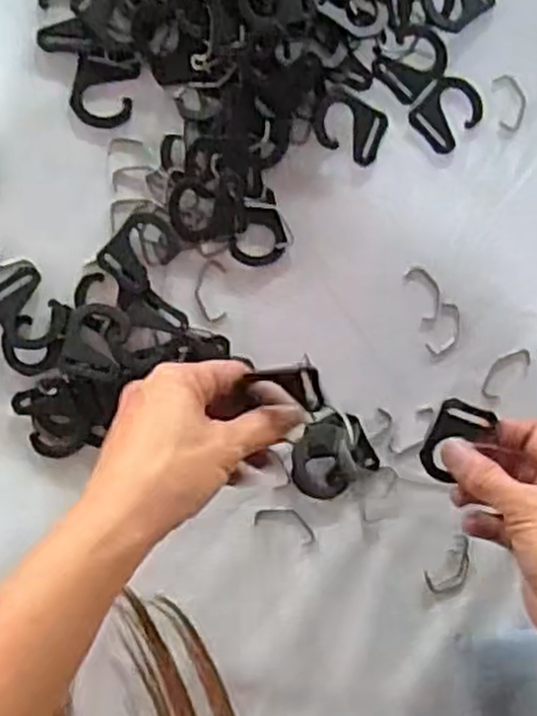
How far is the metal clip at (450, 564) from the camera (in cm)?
48.1
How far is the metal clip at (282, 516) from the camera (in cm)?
46.7
